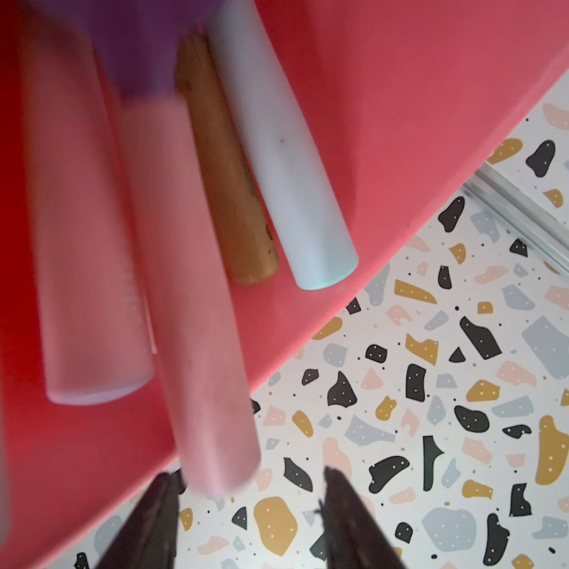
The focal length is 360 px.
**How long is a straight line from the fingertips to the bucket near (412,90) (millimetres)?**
Approximately 133 mm

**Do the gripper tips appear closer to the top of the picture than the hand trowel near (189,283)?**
No

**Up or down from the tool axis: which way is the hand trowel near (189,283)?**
Up

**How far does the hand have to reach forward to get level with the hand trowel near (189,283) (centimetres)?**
Approximately 1.4 cm

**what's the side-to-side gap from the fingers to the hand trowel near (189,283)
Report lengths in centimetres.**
1.5 cm left

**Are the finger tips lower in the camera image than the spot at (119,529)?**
No

